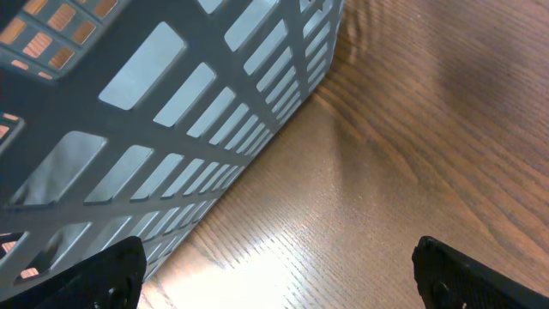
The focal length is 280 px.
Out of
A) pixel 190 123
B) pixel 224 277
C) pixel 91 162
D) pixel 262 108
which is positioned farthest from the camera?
pixel 224 277

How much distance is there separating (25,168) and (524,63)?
13.62 inches

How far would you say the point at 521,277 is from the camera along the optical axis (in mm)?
223

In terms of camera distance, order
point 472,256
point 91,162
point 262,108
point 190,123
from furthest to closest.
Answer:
point 472,256, point 262,108, point 190,123, point 91,162

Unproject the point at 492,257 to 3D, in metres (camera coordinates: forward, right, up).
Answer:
(0.229, 0.180, -0.085)

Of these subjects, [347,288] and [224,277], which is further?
[224,277]

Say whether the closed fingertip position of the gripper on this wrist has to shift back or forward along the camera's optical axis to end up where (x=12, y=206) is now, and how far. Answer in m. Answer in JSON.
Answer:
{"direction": "back", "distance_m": 0.026}

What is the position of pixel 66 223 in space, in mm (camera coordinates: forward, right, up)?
(90, -69, -22)

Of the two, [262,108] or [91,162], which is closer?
[91,162]

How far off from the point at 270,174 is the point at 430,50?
0.195 metres

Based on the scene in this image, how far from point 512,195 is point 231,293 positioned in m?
0.265

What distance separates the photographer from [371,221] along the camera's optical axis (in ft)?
0.828

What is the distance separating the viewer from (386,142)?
0.260 m

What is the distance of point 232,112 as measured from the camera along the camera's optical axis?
0.131m

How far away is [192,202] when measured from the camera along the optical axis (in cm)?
18.4

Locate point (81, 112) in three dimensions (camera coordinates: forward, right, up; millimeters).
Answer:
(66, -47, 10)

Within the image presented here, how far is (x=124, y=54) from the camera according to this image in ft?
0.214

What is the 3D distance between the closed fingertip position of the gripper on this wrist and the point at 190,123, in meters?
0.058

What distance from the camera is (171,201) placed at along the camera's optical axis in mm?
151

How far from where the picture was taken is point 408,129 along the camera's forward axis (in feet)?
0.848

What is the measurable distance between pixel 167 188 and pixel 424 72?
25.1 cm

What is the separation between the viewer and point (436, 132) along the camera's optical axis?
25.3cm

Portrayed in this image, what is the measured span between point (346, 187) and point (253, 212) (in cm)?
9.3

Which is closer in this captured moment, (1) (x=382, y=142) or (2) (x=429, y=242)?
(2) (x=429, y=242)

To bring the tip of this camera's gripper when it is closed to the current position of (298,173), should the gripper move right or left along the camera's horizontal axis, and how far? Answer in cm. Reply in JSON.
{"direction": "right", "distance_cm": 2.2}

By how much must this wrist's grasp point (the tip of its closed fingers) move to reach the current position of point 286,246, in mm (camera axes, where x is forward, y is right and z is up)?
(168, 10, -53)

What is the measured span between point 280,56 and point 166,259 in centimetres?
24.4
